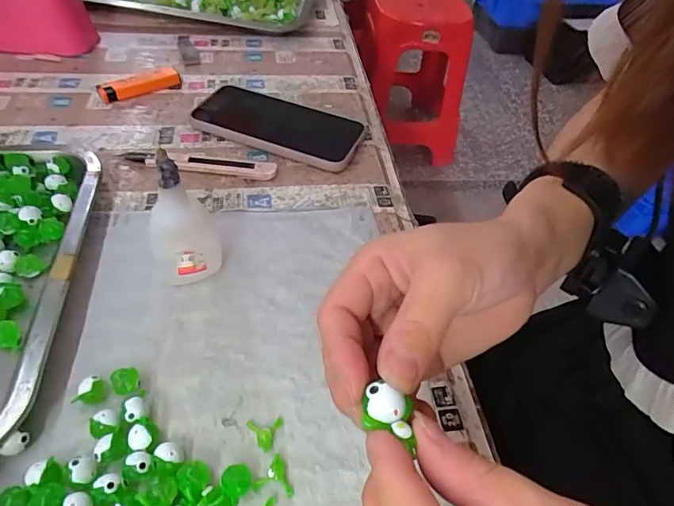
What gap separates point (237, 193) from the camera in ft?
1.299

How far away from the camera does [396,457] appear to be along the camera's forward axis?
138 millimetres

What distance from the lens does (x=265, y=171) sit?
1.317 ft

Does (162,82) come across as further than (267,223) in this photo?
Yes

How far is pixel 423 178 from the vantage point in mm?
1738

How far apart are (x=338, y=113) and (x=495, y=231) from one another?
320 millimetres

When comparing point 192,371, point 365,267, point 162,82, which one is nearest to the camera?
point 365,267

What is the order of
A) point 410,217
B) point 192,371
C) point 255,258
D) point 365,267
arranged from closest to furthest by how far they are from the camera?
point 365,267
point 192,371
point 255,258
point 410,217

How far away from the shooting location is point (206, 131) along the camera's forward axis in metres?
0.445

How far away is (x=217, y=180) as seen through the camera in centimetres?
40.4

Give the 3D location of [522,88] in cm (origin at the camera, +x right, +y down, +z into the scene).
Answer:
(102.3, -90.9, 256.5)

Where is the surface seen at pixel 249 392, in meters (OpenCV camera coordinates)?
(-0.052, 0.082, 0.275)

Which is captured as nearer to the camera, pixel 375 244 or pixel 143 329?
pixel 375 244

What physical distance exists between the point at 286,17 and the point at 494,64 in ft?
7.510

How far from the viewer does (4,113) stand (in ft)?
1.472

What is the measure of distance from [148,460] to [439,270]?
0.176 m

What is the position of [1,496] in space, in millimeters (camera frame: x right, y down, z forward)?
(-157, 114, 218)

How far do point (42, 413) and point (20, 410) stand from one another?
0.66 inches

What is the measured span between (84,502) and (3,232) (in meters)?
0.206

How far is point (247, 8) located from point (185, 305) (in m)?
0.463

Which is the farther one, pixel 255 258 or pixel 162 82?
pixel 162 82

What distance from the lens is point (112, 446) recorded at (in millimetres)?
240

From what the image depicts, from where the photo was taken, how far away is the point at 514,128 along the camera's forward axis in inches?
85.73
